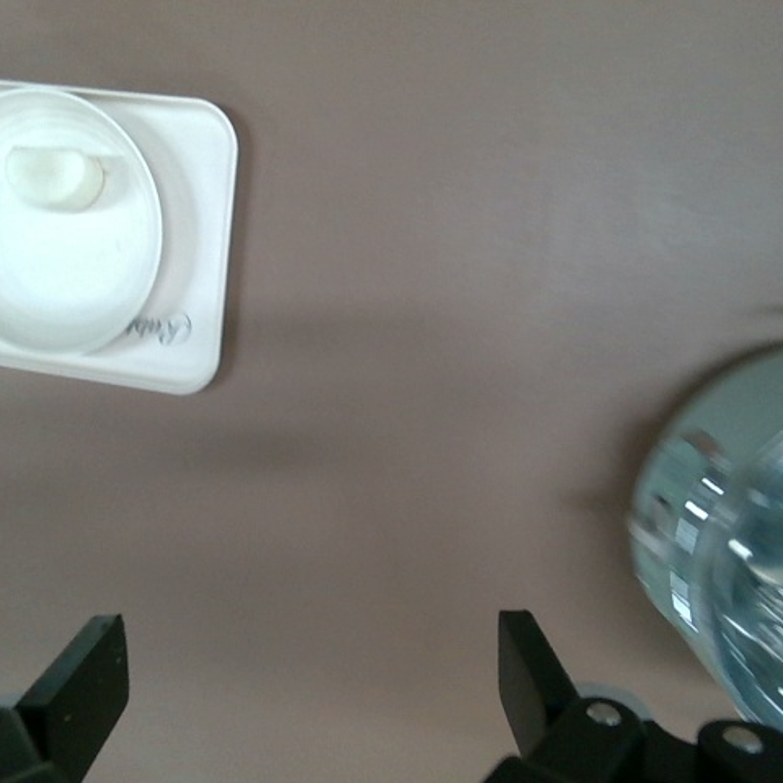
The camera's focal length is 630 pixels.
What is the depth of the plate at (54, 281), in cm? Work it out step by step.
Physical span ≈ 20.3 cm
Edges: (44, 88), (44, 351)
Span in the image = 351 − 88 = 263 px
Distance from the camera = focal length × physical span / span in the image = 630 × 20.3 / 263 = 48.6 cm
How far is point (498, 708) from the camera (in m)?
0.52
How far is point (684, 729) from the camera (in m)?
0.50
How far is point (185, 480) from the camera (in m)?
0.52
